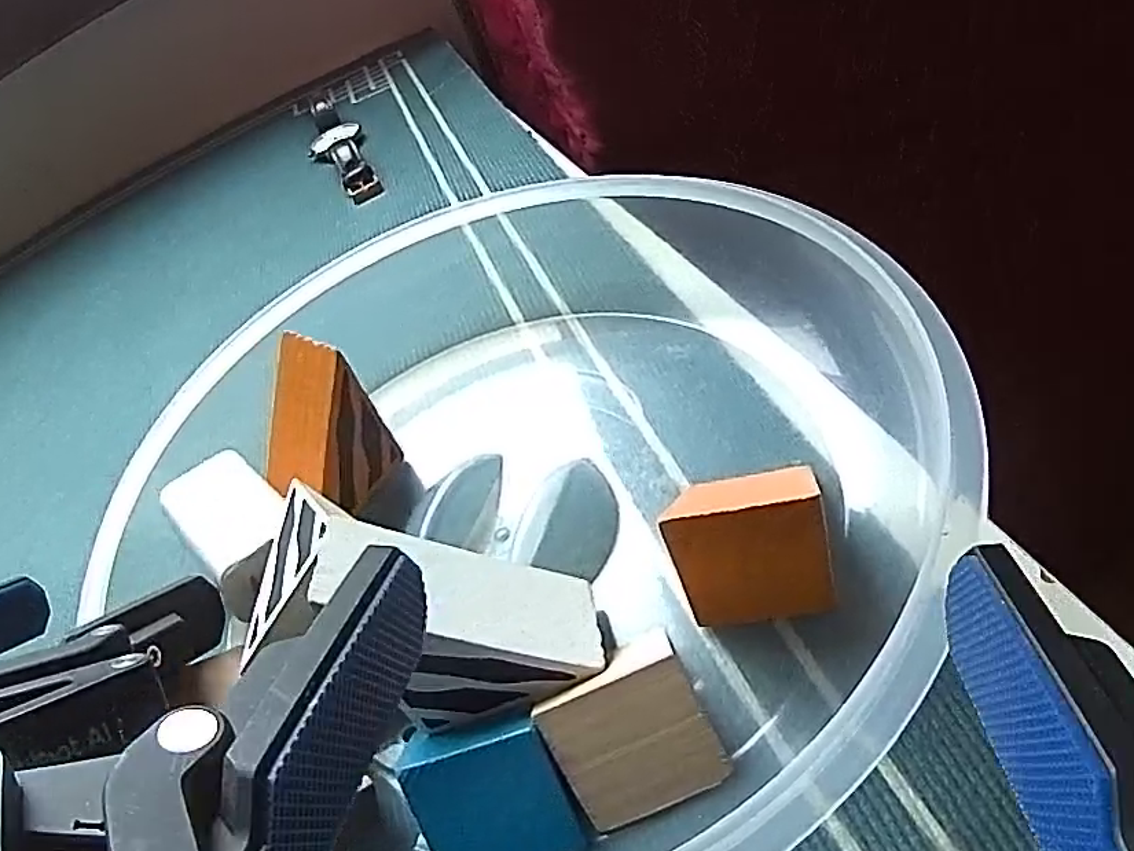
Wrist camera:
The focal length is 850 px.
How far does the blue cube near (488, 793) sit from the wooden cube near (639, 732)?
1.2 inches.

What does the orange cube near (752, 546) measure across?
1.2 inches.

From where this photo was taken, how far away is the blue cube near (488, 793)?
5.4 inches.

